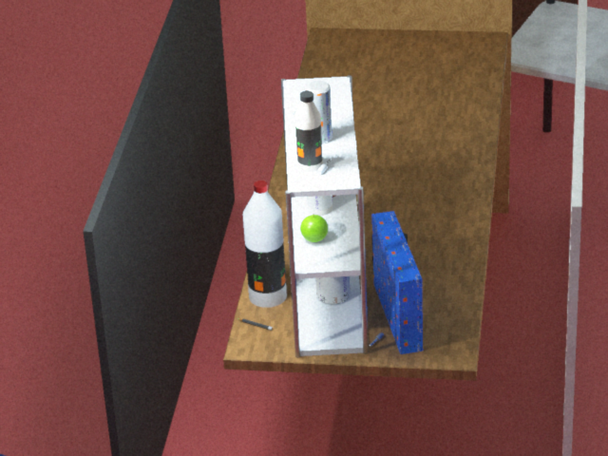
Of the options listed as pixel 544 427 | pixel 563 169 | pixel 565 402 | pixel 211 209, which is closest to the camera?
pixel 565 402

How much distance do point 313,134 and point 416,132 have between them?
3.411ft

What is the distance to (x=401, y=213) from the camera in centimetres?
492.0

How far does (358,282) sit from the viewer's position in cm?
466.1

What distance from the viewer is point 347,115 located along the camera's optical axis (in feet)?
14.65

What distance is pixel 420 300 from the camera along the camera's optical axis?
14.368 ft

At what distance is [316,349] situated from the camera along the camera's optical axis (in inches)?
175.52

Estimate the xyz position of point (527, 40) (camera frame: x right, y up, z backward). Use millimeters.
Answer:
(664, 556, -5934)

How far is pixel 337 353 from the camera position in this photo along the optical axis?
14.643 ft

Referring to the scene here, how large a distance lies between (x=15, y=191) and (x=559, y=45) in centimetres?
173.3

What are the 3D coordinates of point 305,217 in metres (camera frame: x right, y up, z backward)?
(0.003, 0.025, -4.517)

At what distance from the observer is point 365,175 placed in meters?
5.07

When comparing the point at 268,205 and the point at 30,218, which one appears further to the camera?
the point at 30,218

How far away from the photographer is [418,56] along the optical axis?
18.258 feet

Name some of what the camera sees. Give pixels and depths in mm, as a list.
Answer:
- bottle (308, 134): 4226 mm

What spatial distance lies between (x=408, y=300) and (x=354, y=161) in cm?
33.0

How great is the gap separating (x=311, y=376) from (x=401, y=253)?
3.411ft

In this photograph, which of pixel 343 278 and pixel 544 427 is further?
pixel 544 427
